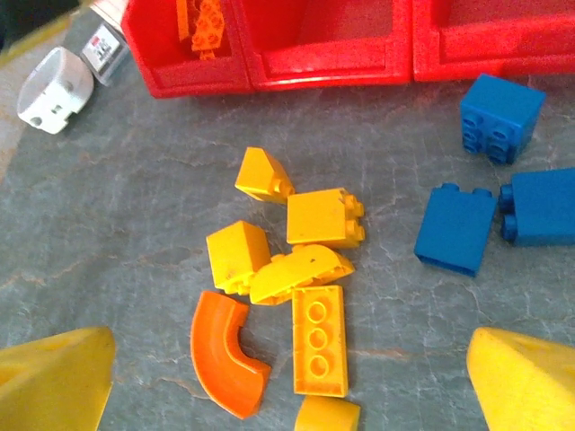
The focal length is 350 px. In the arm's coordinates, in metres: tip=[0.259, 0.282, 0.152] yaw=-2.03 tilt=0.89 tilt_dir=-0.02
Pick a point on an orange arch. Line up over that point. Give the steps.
Orange arch: at (229, 355)
Spot straight below the gripper: (399, 337)
Gap right in the image ≈ -0.108 m
Gap up in the image ≈ -0.012 m
Image right, in the arm's axes = (cos(yaw), sin(yaw)) = (cos(-2.03), sin(-2.03)) = (-0.443, -0.896)
Image up, in the arm's axes = (-sin(yaw), cos(yaw)) = (0.896, -0.443)
Move = gap right × image right + gap up × image up = -0.108 × (-0.443, -0.896) + (-0.012) × (0.896, -0.443) = (0.037, 0.102) m
Goal = tip + move = (0.259, 0.282) + (0.037, 0.102) = (0.296, 0.384) m
Length of the move = √(0.037² + 0.102²) = 0.109 m
Lined up before moving (within 0.02 m)? 0.109 ≥ 0.02, so no
